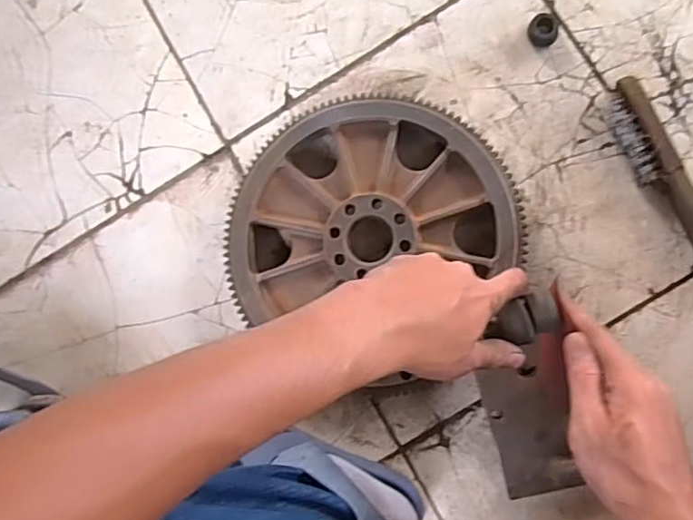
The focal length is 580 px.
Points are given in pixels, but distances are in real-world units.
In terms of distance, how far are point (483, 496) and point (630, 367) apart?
1.054 feet

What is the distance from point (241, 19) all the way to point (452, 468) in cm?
57.9

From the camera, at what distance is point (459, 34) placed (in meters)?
0.657

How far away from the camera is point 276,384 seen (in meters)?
0.253

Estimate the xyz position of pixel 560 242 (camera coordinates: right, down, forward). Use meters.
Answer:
(0.234, -0.019, 0.619)

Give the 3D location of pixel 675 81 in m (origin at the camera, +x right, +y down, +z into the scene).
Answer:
(0.361, -0.196, 0.611)

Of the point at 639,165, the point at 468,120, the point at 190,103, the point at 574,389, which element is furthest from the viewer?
the point at 190,103

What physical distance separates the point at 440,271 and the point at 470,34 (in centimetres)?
42.4

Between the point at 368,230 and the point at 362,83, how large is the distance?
172 millimetres

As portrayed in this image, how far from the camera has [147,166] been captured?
2.346 feet

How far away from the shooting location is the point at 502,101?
2.109 feet

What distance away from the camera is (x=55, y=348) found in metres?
0.705

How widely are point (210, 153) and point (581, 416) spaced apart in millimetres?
521

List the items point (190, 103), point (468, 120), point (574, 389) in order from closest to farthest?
1. point (574, 389)
2. point (468, 120)
3. point (190, 103)

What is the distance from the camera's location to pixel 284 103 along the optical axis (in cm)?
68.8

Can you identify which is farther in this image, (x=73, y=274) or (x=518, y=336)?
(x=73, y=274)

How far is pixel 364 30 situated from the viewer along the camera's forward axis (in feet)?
2.227

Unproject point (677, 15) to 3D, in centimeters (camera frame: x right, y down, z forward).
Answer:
(36.7, -27.0, 61.5)

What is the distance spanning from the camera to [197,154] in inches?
27.65

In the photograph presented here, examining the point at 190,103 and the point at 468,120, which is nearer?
the point at 468,120

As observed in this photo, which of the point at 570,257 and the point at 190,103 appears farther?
the point at 190,103

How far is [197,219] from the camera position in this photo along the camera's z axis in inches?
27.51

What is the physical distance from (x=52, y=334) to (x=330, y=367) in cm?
55.6
